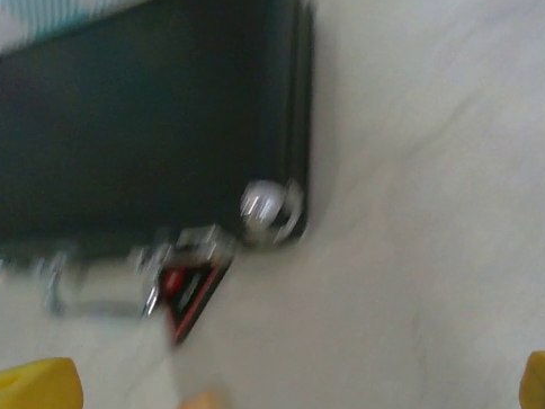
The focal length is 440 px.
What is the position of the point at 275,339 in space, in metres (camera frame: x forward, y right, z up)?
(0.262, 0.002, -0.080)

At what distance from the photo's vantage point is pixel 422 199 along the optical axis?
0.843ft

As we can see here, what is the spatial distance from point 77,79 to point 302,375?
0.273 meters

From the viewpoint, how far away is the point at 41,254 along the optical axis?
1.022 feet

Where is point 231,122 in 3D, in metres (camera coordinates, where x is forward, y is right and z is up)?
(0.256, -0.023, 0.047)

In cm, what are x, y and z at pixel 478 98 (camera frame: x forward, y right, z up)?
(26.8, 12.7, 6.5)

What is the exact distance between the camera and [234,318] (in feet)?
0.915

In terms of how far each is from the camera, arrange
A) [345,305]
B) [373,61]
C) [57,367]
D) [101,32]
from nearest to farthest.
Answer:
[57,367], [345,305], [373,61], [101,32]

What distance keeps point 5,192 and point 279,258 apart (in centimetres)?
20.9

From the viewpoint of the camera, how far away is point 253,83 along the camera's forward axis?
0.857ft

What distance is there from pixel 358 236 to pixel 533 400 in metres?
0.179

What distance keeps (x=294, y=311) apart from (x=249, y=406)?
0.195 ft

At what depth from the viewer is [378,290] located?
0.247 m

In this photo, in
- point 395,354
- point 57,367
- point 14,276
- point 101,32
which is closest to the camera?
point 57,367

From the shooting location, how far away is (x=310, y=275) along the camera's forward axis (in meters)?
0.269

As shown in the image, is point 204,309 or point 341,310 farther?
point 204,309

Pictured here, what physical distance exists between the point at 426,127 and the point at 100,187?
0.208 metres

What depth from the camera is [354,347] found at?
240 mm

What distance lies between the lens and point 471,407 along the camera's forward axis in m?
0.205

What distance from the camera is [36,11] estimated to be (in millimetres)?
545

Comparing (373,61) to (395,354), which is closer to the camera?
(395,354)

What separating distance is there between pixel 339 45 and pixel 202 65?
0.111m

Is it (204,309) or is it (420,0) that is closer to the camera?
(204,309)
